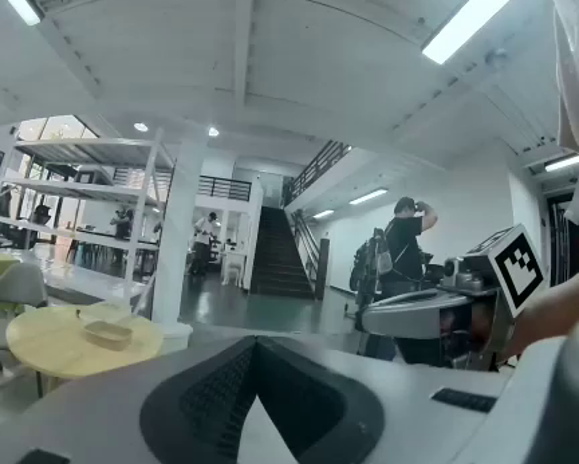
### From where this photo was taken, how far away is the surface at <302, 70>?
175cm

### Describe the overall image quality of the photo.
The image is slightly hazy and soft, with wide-angle distortion.

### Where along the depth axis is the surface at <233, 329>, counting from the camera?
197cm

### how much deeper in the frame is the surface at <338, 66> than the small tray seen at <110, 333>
112cm

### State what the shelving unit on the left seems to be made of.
white-painted metal

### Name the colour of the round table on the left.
pale yellow

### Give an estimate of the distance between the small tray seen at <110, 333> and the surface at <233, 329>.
158cm

